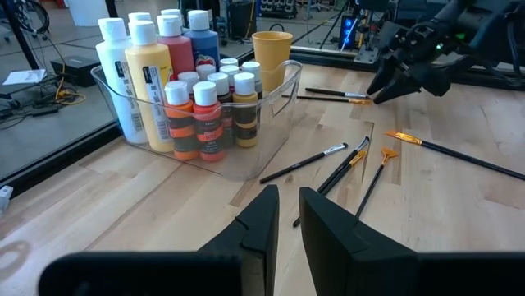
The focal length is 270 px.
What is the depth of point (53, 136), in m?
2.014
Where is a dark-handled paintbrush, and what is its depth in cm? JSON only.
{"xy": [402, 136], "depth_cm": 41.9}
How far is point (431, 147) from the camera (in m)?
0.393
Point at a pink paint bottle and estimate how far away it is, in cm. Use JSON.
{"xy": [177, 42], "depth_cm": 34.1}
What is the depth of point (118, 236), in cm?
26.0
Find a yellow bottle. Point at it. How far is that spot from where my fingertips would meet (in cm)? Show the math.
Where the fingertips would meet: pixel (289, 196), depth ≈ 11.0 cm
Yellow bottle: pixel (148, 60), depth ≈ 30.6 cm
Ahead = object depth - fingertip depth = 30.6 - 11.0 = 19.6 cm
Right of the fingertips ≈ -14.5 cm
Down from the fingertips ≈ -12.3 cm
Straight-line distance = sqrt(ahead^2 + right^2 + down^2) = sqrt(19.6^2 + (-14.5)^2 + (-12.3)^2) = 27.3 cm
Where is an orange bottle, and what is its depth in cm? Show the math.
Position in the image: (186, 145)
Opposite edges: (175, 81), (187, 159)
Span in the image = sqrt((187 - 175)^2 + (159 - 81)^2) = 79 px
Real span ≈ 10.2 cm
Distance from the camera = focal length * real span / span in the image = 270 * 10.2 / 79 = 34.9 cm
